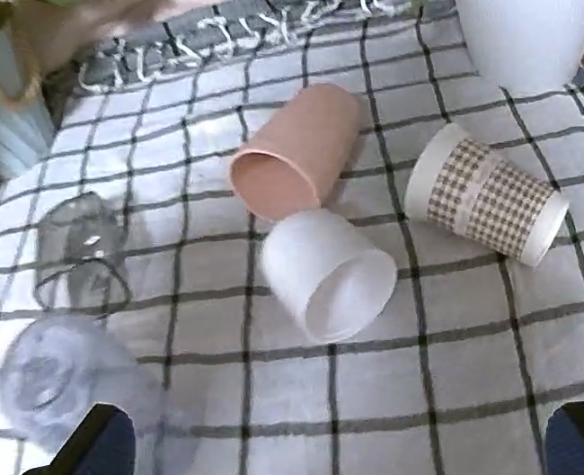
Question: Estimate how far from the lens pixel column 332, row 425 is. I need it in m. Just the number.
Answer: 0.313

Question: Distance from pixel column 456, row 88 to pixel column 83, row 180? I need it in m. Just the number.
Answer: 0.376

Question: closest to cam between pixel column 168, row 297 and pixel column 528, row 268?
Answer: pixel column 528, row 268

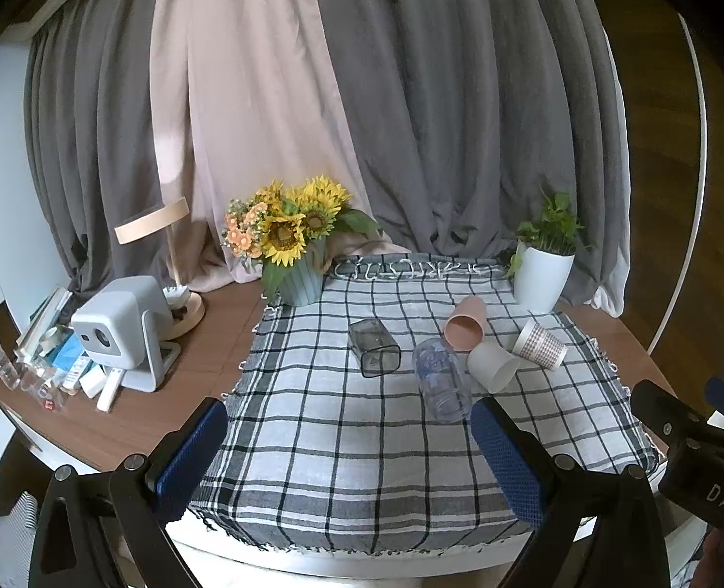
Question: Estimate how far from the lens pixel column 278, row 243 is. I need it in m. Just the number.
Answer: 0.515

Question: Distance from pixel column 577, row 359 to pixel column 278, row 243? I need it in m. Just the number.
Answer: 0.616

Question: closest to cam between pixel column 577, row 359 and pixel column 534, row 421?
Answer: pixel column 534, row 421

